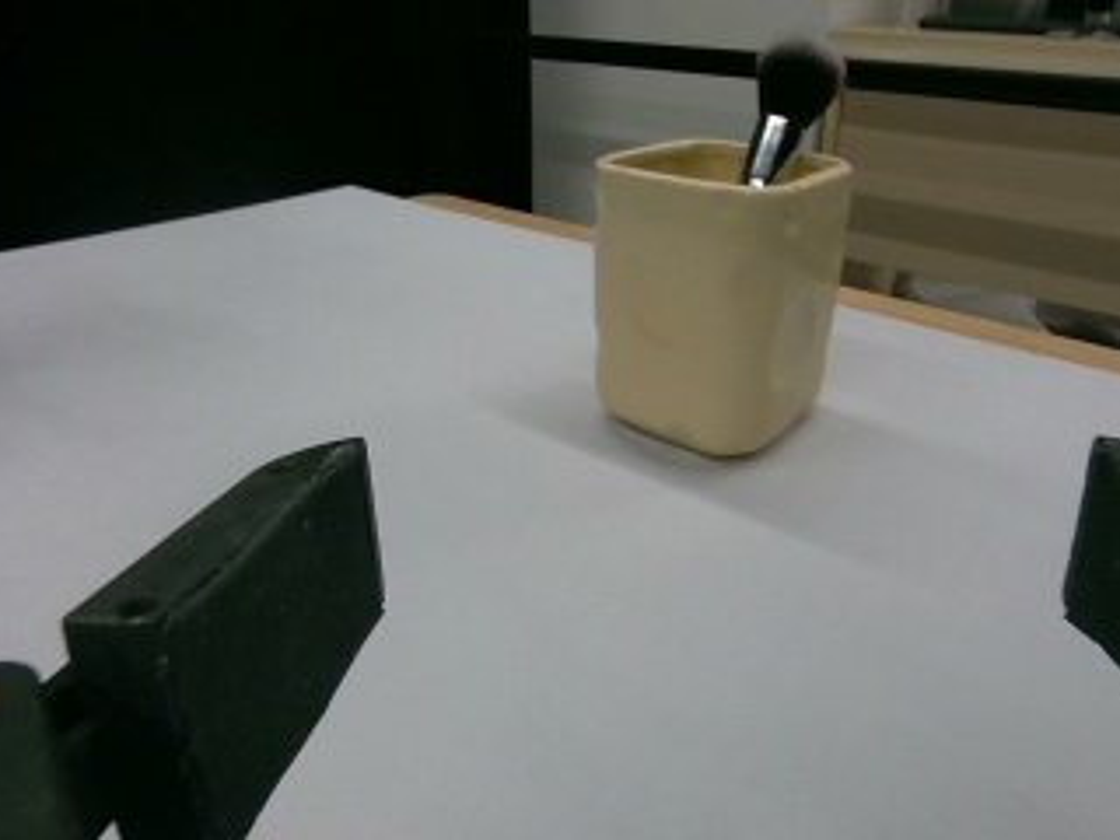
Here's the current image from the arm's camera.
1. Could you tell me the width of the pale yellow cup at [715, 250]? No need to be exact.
Approx. 10 cm
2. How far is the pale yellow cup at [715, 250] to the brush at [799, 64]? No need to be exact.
Approx. 9 cm
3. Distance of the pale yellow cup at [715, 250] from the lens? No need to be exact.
Approx. 26 cm
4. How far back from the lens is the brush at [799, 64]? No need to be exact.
Approx. 29 cm
